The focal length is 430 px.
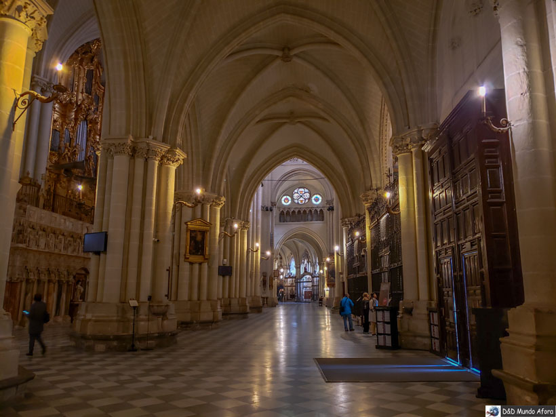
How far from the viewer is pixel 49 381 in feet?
20.7

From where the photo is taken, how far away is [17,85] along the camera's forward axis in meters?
5.45

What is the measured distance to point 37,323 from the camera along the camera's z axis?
858cm

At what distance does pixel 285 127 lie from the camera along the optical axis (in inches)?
980

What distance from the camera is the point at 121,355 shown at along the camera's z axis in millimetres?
9258

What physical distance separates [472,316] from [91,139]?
20.6m

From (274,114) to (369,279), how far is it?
10.2 metres

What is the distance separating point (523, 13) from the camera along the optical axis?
16.3ft

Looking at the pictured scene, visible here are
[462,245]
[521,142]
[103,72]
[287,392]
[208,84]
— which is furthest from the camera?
[103,72]

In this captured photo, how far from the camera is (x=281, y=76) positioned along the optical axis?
19.2m

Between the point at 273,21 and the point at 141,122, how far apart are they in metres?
5.48

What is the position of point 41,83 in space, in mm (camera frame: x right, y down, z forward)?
(-8770, -4630, 15906)

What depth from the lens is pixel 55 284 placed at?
17234 millimetres

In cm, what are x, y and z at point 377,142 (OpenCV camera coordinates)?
(424, -284, 1830)

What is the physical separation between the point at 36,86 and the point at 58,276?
7.43 m

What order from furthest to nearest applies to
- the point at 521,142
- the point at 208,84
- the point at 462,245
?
the point at 208,84 → the point at 462,245 → the point at 521,142

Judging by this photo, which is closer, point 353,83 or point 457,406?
point 457,406

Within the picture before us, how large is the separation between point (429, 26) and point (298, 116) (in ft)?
41.1

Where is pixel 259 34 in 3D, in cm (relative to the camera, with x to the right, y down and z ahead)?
(-68, -638, 1568)

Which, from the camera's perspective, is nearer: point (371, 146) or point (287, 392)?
point (287, 392)

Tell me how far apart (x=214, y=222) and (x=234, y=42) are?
8162 mm

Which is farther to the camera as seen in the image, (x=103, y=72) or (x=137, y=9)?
(x=103, y=72)

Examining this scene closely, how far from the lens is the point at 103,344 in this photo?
32.4 feet
